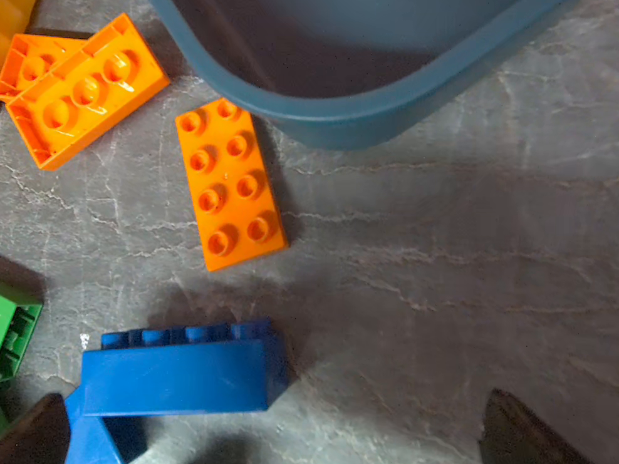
Operator: Quick one: the orange brick at [240, 223] or the blue brick at [185, 369], which is farther out from the camera? Answer in a sentence.
Robot: From the camera's viewpoint, the farther of the blue brick at [185, 369] and the orange brick at [240, 223] is the orange brick.
Operator: how wide would u say the orange brick at [240, 223] is
Give it in centimeters. Answer in a sentence.
Robot: The true width of the orange brick at [240, 223] is 3.1 cm.
Operator: Between the orange brick at [240, 223] and the blue brick at [185, 369], what's the distance? Give it in centimeters. Answer in a sentence.
Robot: The distance of the orange brick at [240, 223] from the blue brick at [185, 369] is about 5.2 cm.
Operator: So how long's the orange brick at [240, 223]? Give it in centimeters. Answer in a sentence.
Robot: The actual length of the orange brick at [240, 223] is close to 6.2 cm.
